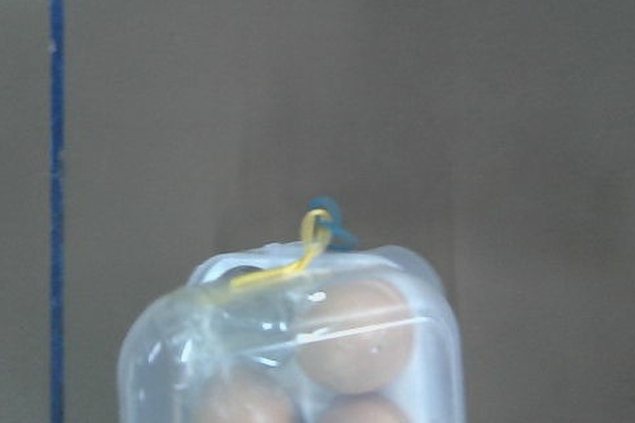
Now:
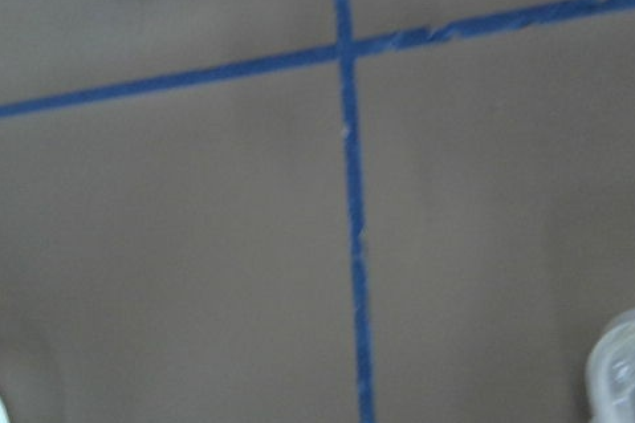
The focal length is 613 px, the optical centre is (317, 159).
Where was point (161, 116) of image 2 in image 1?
out of view
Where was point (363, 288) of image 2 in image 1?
[59, 207]
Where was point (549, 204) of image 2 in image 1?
[209, 135]
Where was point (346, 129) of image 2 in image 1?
[52, 45]
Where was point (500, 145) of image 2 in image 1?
[174, 72]
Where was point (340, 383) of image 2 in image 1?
[37, 298]
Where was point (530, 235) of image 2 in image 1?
[192, 164]
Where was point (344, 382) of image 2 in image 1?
[40, 297]
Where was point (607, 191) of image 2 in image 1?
[255, 125]
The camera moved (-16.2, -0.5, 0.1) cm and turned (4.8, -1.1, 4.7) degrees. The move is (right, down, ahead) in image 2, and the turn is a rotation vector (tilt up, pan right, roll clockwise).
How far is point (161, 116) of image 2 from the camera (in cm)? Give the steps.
Same point in image 1: out of view, so can't triangulate
Estimated depth ≈ 40.8 cm
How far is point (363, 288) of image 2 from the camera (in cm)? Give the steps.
Same point in image 1: (59, 207)
Lens distortion: small
Corrected for the turn = (59, 207) rotated by (-4.8, 1.1, -4.7) degrees = (77, 279)
Shift in x = 77 − 363 = -286 px
Pixels from centre = 77 − 317 = -240 px
Depth = (focal length × move right − pixels from centre × move ahead) / shift = (613 × (-16.2) − (-240) × 0.1) / (-286) = (-9930.6 − (-24)) / (-286) = -9906.6 / (-286) = 34.6 cm
